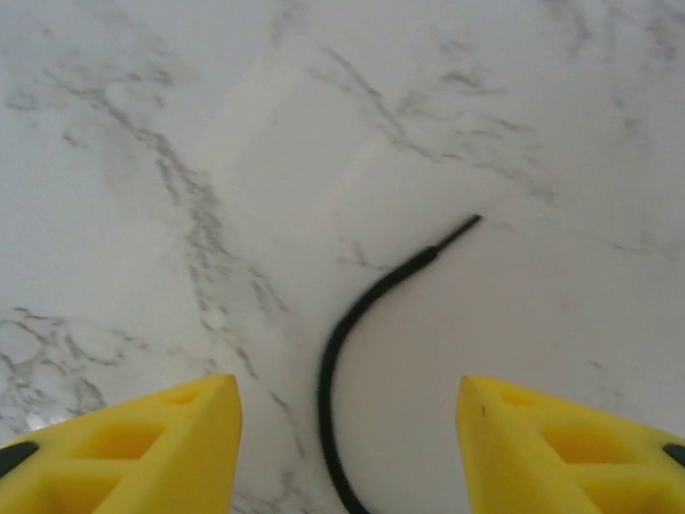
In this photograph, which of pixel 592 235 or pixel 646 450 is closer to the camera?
pixel 646 450

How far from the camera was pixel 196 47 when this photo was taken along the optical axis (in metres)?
0.120

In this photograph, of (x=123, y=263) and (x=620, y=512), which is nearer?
(x=620, y=512)

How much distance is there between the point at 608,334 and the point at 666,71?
0.295ft

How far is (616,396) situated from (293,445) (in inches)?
4.03

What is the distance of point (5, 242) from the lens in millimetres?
110

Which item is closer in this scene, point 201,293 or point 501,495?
point 501,495

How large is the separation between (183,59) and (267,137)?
0.030 m

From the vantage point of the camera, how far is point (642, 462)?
0.060m

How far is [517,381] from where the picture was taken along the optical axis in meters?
0.133

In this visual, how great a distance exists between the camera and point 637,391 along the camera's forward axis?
0.462 ft

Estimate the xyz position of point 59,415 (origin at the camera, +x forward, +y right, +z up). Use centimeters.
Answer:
(11.1, -7.1, -4.0)

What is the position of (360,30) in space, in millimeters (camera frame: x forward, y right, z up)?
(128, 5, 66)

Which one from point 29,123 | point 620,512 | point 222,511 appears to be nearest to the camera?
point 620,512

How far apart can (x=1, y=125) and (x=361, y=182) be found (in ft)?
0.304

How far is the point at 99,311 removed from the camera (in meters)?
0.113

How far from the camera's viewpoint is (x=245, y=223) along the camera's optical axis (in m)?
0.121

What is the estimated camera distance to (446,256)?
5.14 inches

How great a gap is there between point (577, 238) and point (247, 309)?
4.05 inches

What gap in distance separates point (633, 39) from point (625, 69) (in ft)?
0.036

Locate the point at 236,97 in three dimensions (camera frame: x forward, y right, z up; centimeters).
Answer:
(12.1, -2.9, 4.4)

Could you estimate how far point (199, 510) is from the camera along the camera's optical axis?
72 mm

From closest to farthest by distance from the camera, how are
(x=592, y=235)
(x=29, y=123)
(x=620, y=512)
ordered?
1. (x=620, y=512)
2. (x=29, y=123)
3. (x=592, y=235)
